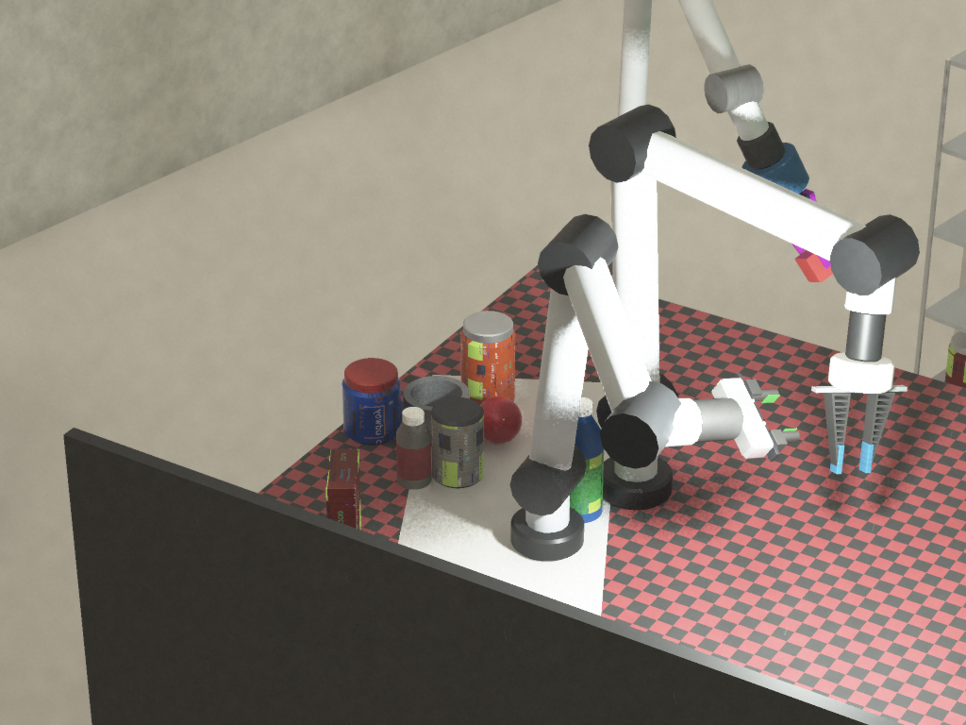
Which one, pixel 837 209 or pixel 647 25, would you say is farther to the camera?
pixel 837 209

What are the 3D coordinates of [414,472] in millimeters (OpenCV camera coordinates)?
(-96, 154, 3609)

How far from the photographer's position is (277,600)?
122.93 inches

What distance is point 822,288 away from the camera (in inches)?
227.74

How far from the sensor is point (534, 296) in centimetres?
409.5

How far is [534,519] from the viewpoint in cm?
346.9

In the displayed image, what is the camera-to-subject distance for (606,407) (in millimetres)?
3530

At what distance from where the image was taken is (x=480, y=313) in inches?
148.78

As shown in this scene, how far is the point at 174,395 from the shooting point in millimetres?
5393

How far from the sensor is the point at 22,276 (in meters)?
5.83

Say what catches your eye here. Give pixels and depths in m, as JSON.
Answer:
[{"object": "bottle", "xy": [413, 450], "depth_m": 3.590}, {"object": "jar", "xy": [371, 401], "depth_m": 3.679}]

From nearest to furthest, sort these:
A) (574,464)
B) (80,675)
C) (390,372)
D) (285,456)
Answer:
(574,464)
(390,372)
(80,675)
(285,456)

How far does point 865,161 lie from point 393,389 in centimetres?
289.2

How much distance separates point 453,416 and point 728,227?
8.383 ft

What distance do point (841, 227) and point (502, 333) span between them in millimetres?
652

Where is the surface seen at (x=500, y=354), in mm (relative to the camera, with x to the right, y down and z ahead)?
(25, -12, 3743)

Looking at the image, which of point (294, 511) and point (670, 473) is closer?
point (294, 511)

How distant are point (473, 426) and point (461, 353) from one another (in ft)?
0.72
